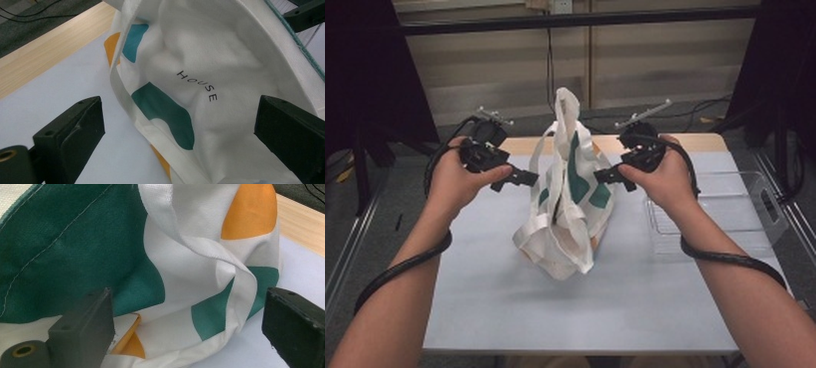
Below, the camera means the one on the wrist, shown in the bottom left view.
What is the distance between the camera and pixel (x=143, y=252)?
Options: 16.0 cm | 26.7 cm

16.0 cm

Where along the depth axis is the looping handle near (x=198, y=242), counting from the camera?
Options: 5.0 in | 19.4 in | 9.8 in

5.0 in

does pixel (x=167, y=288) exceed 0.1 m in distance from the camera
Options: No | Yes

Yes

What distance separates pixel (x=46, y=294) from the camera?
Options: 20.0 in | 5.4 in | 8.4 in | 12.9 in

5.4 in

